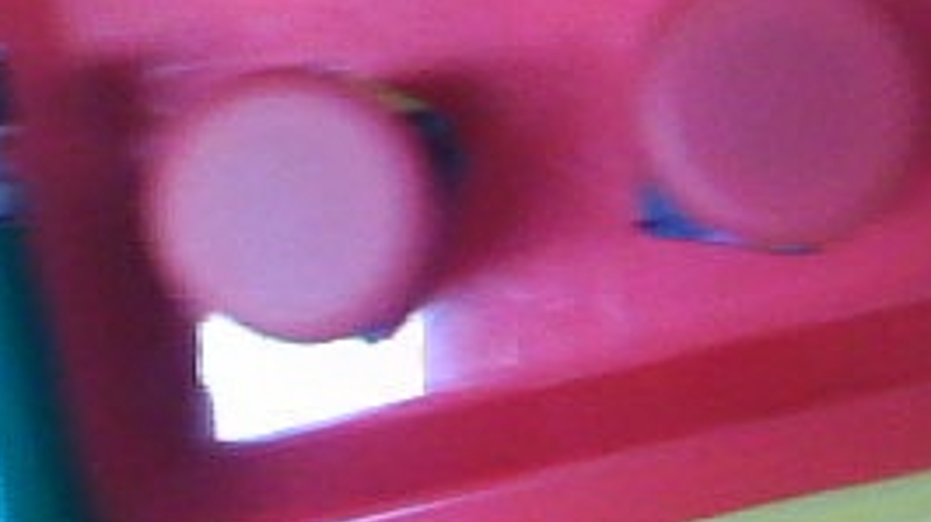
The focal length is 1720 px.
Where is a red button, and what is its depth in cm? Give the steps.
Position in the image: (778, 89)
Endpoints: (638, 105), (922, 105)
Apparent size = 922 - 638 = 284 px
True size ≈ 3.6 cm
Depth = focal length × true size / apparent size = 1720 × 3.6 / 284 = 21.8 cm
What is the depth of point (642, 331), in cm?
30.0
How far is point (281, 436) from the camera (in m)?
0.30
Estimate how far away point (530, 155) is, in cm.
30.1
